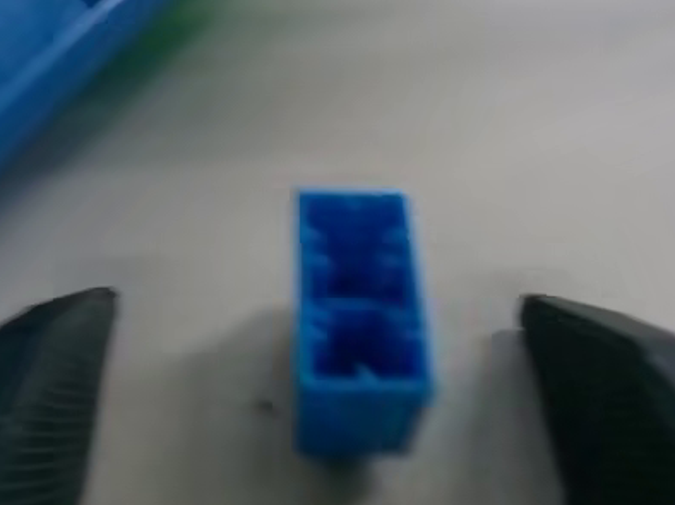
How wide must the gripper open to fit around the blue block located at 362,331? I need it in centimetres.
1.6 centimetres
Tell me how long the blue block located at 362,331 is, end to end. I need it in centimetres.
3.7 centimetres
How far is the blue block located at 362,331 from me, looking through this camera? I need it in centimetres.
8.9 centimetres
